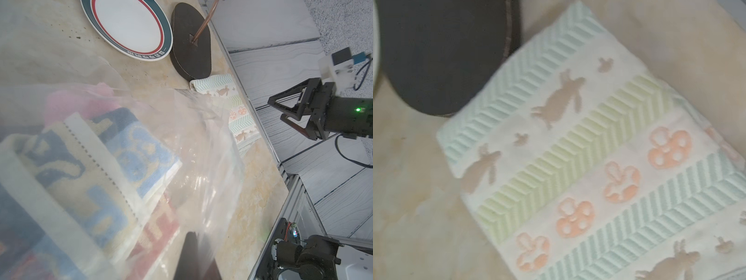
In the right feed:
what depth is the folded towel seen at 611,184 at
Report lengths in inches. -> 7.6 inches
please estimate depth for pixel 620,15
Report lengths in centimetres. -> 21.7 centimetres
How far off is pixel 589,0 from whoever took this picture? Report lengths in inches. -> 8.9 inches
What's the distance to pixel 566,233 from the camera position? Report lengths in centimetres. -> 20.7 centimetres
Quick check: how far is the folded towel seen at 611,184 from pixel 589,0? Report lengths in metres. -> 0.127 metres
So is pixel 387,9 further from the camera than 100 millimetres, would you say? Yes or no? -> yes
